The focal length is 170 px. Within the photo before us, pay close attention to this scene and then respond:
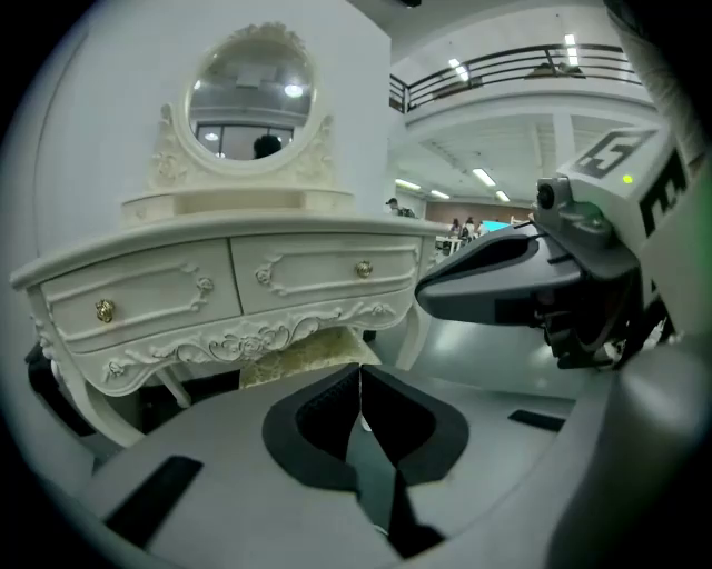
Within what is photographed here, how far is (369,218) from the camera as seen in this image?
0.257 m

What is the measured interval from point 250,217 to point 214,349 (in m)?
0.210

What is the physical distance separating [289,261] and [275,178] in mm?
429

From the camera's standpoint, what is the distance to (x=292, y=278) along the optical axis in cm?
25.0

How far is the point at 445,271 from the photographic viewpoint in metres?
0.113

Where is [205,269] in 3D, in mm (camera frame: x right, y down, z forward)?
(-202, -16, 178)

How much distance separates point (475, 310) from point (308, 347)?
16.50 inches

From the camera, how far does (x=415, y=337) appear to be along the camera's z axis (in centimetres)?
51.0

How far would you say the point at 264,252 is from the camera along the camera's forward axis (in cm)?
21.5

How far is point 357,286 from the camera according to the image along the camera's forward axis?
1.016ft

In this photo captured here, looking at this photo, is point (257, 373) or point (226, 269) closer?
point (226, 269)

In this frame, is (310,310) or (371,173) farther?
(371,173)

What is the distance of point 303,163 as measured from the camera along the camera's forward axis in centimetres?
50.6

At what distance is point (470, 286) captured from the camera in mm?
90

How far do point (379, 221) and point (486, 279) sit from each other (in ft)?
0.687

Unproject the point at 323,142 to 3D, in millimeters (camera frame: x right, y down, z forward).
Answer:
(-129, -519, 514)

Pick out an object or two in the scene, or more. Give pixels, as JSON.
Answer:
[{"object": "round mirror", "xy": [251, 95]}]

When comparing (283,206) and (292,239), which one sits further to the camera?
(283,206)
